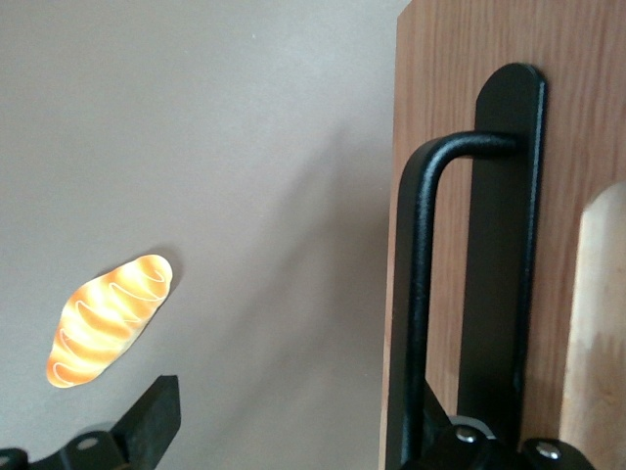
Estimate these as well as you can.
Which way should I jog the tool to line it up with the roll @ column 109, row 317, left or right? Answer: left
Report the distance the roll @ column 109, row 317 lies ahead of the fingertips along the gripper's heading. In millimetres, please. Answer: ~144mm
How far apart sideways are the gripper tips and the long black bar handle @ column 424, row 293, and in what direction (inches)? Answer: 1.7in right
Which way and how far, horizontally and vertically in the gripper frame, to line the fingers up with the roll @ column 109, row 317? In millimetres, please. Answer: 157mm left, 35mm down
